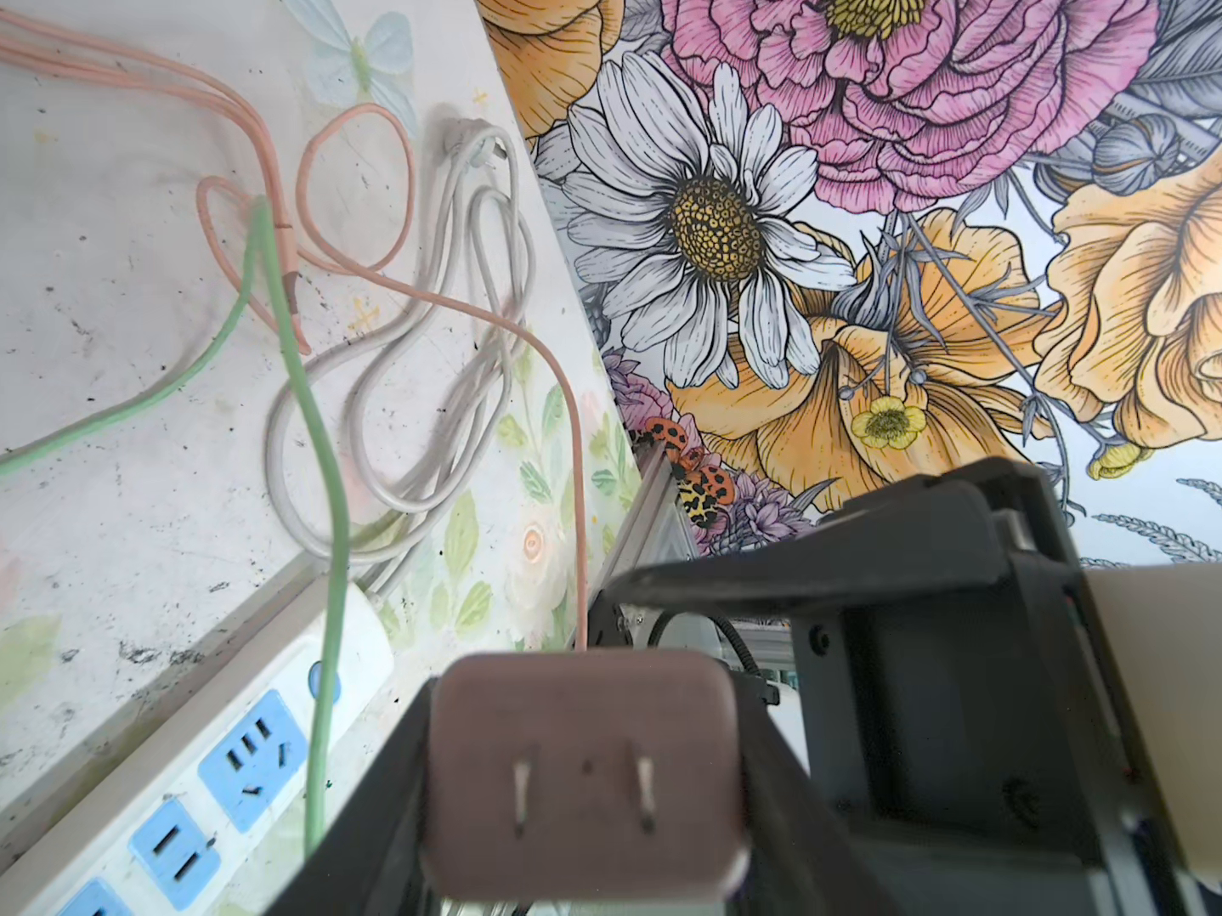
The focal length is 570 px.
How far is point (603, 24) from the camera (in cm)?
52.5
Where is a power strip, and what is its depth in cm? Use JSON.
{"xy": [149, 846], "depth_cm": 18.9}
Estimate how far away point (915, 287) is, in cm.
51.9
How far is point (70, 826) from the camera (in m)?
0.184
